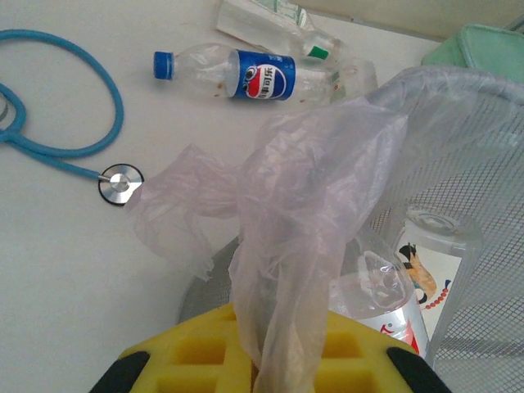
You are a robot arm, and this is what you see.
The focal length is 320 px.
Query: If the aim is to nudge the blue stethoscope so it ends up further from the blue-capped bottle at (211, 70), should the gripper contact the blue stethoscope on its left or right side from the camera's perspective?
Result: right
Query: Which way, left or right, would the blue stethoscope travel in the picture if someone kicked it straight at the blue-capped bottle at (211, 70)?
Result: right
